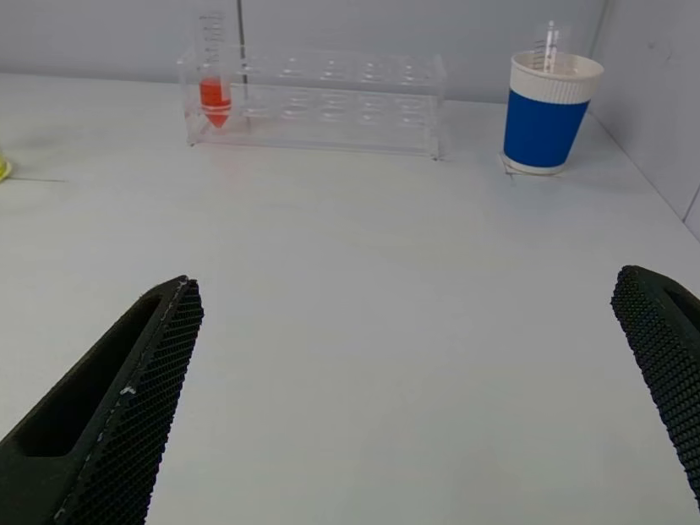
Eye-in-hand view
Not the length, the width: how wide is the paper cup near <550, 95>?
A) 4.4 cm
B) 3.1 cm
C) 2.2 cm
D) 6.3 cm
D
